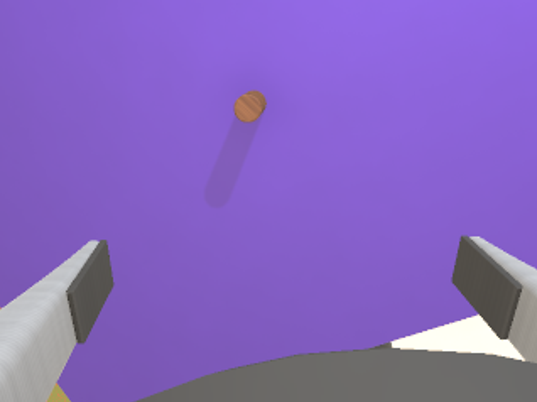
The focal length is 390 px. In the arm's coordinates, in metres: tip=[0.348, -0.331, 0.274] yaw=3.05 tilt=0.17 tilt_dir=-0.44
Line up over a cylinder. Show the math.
Cylinder: pixel (250, 107)
Spot straight below the gripper: (301, 114)
Error right in the image ≈ -0.041 m
Error up in the image ≈ 0.012 m
Image right, in the arm's axes = (cos(yaw), sin(yaw)) = (cos(3.05), sin(3.05)) = (-0.996, 0.091)
Image up, in the arm's axes = (-sin(yaw), cos(yaw)) = (-0.091, -0.996)
Move = error right × image right + error up × image up = -0.041 × (-0.996, 0.091) + 0.012 × (-0.091, -0.996) = (0.040, -0.016) m
Goal = tip + move = (0.348, -0.331) + (0.040, -0.016) = (0.388, -0.347) m
Length of the move = √(0.040² + (-0.016)²) = 0.043 m
Lined up before the move (within 0.02 m)? 0.043 ≥ 0.02, so no
